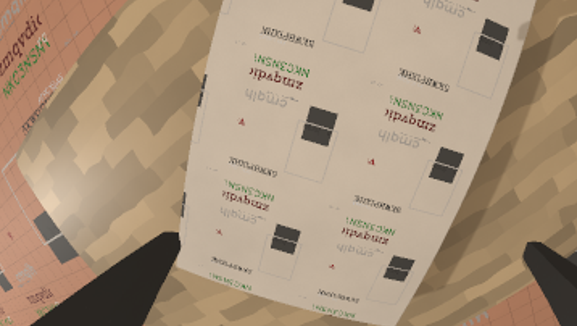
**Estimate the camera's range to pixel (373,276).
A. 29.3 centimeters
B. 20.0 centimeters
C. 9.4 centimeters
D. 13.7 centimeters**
B.

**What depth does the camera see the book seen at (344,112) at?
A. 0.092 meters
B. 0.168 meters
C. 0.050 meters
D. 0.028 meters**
B.

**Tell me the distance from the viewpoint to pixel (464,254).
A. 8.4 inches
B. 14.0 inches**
A.

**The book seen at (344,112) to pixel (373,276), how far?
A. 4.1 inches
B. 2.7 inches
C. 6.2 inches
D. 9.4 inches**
A.

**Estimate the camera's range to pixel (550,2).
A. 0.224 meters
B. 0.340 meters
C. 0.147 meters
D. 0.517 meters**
C.

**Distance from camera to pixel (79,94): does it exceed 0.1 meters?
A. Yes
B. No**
A.

